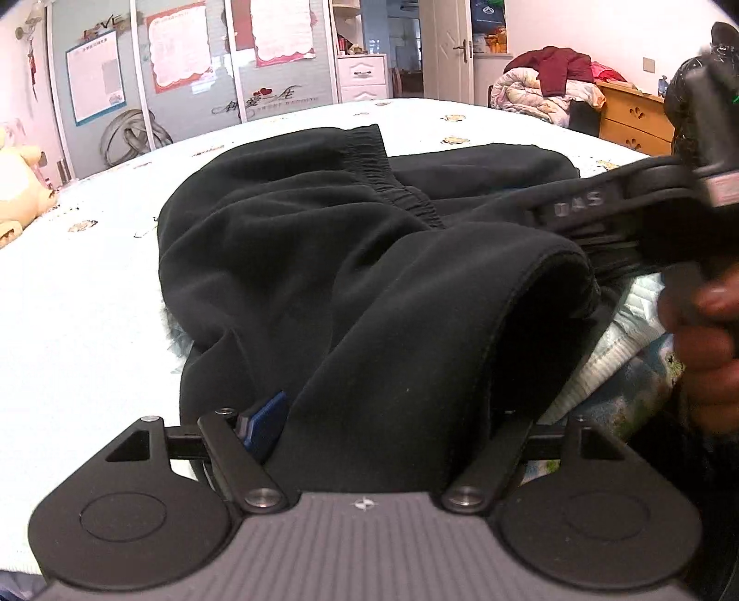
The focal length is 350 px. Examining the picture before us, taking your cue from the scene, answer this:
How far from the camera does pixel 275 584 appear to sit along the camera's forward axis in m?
0.042

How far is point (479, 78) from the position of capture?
2.179 m

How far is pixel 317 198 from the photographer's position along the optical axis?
0.667 ft

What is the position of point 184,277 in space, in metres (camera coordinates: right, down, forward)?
(-0.116, -0.023, 0.197)

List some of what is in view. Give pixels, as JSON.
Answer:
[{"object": "wooden dresser", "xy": [632, 120]}, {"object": "pale flowered bedspread", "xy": [68, 300]}]

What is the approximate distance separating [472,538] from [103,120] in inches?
104.37

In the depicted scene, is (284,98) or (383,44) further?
(383,44)

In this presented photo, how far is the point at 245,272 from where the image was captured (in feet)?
0.618

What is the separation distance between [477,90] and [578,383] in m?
2.860

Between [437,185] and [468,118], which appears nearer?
[437,185]

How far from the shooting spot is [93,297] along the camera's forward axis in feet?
0.826

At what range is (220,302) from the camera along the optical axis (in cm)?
17.9

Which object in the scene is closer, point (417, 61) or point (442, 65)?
point (442, 65)

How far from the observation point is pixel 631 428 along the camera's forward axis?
135 millimetres

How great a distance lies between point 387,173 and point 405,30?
5.301 meters

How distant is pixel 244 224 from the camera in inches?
7.50

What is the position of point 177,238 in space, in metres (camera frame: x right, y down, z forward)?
(-0.142, -0.057, 0.227)

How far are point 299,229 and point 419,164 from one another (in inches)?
8.57
